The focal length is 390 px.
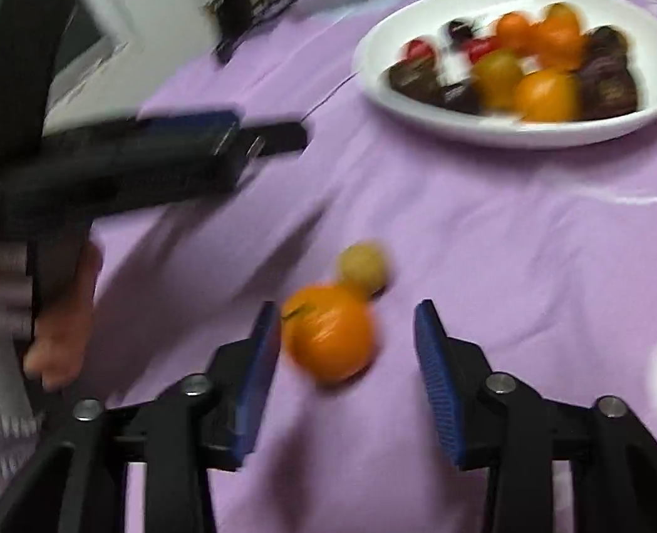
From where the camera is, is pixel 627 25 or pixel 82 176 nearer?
pixel 82 176

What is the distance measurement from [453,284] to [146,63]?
138.3 cm

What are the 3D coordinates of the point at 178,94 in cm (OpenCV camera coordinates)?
(-20.2, -21.9, 44.2)

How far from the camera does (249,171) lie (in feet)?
0.890

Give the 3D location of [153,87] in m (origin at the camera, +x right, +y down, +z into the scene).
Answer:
(-0.641, -0.619, 1.172)

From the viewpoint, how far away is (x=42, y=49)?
83mm

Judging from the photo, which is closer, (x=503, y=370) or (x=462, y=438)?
(x=462, y=438)

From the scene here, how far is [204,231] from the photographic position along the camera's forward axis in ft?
0.820

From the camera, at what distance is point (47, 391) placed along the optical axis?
152mm

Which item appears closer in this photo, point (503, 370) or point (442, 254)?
point (503, 370)

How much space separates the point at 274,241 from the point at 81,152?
0.133m

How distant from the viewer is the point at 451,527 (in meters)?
0.111

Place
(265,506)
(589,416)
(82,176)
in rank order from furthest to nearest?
(265,506)
(82,176)
(589,416)

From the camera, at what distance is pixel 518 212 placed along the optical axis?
0.174 metres

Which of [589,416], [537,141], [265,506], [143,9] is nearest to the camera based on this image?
[589,416]

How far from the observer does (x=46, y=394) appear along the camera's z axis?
0.151m

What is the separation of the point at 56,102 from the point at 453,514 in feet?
4.924

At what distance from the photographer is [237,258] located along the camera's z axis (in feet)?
0.735

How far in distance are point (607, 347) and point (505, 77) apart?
0.517 feet

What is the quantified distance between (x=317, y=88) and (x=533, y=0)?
0.757 feet

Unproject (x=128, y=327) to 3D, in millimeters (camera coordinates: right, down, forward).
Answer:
(-128, 42, 222)

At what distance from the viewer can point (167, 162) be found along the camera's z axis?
0.358ft

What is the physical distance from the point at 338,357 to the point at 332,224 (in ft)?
0.302
